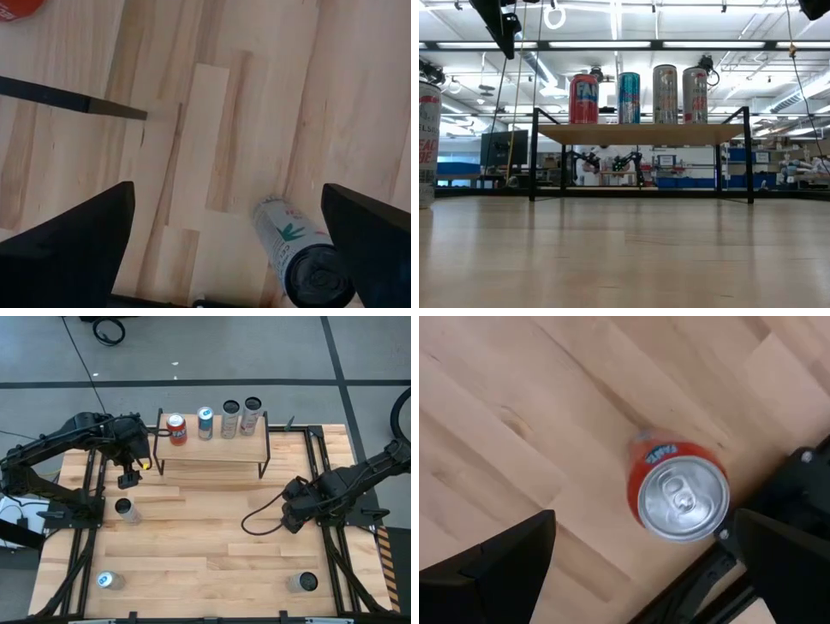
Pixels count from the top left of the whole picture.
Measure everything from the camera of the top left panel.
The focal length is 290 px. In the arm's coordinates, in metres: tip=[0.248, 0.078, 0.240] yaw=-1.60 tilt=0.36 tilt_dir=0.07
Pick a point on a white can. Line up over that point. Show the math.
White can: pixel (303, 253)
Going straight down, the gripper lands at: (227, 165)
Gap right in the picture ≈ 0.053 m
Gap up in the picture ≈ -0.056 m
Picture right, in the arm's axes = (cos(yaw), sin(yaw)) = (cos(-1.60), sin(-1.60)) = (-0.029, -1.000)
Picture up, in the arm's axes = (-sin(yaw), cos(yaw)) = (1.000, -0.029)
Move = gap right · picture right + gap up · picture up = 0.053 · (-0.029, -1.000) + (-0.056) · (1.000, -0.029) = (-0.058, -0.051) m
Target = tip + move = (0.248, 0.078) + (-0.058, -0.051) = (0.190, 0.027) m
Length of the move = √((-0.058)² + (-0.051)²) = 0.077 m
Lined up already (within 0.02 m)? 0.077 ≥ 0.02, so no
